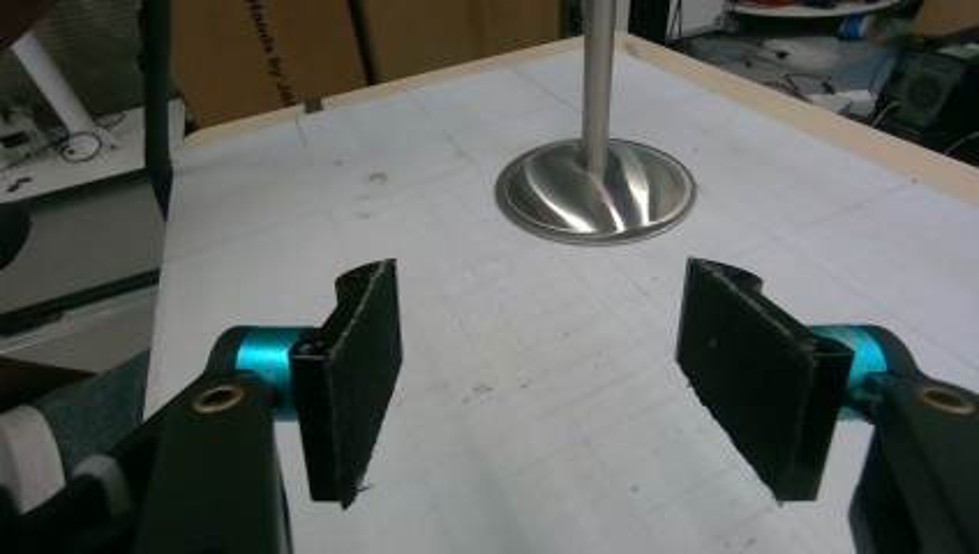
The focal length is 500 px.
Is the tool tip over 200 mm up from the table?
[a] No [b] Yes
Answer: a
